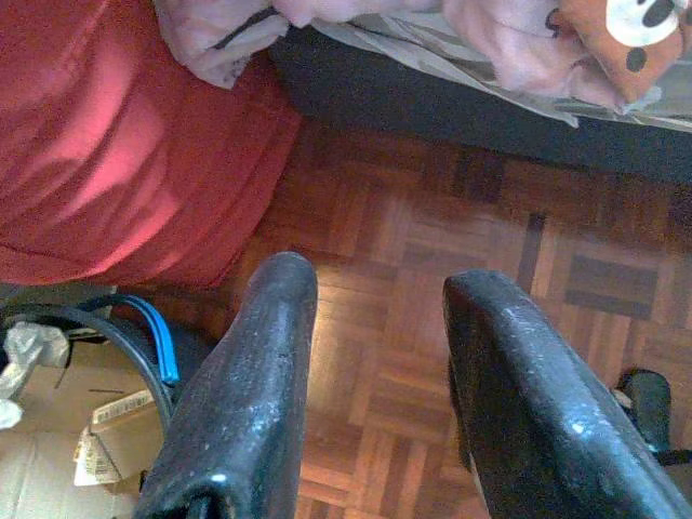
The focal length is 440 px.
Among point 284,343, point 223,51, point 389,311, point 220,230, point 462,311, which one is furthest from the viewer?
point 389,311

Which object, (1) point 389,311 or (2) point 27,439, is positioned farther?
(1) point 389,311

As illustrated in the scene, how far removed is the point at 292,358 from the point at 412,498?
27.41 inches

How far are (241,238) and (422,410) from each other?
38.2cm

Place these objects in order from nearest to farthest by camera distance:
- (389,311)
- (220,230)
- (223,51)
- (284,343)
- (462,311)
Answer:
(284,343), (462,311), (223,51), (220,230), (389,311)

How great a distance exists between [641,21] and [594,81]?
0.191ft

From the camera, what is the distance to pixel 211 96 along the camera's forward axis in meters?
0.460

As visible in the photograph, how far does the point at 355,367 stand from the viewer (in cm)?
68.4

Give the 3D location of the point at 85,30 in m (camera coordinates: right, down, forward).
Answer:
(-0.174, -0.153, 0.291)

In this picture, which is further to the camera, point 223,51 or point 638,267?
point 638,267

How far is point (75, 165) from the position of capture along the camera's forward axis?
0.324 m

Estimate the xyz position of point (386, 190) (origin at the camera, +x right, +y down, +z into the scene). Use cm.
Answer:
(6.4, -11.0, 70.6)

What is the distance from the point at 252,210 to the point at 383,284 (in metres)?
0.232

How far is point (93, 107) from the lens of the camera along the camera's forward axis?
0.321 m

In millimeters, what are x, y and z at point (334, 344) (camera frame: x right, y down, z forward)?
(-19, 135, 691)

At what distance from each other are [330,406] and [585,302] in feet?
1.392

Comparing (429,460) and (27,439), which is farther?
(429,460)

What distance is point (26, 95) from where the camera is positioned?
0.885ft

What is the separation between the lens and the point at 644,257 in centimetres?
66.0

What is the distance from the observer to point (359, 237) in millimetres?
703

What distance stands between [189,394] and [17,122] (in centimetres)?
29.8

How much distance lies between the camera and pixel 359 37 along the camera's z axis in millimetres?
442

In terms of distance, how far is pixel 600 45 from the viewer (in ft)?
0.962
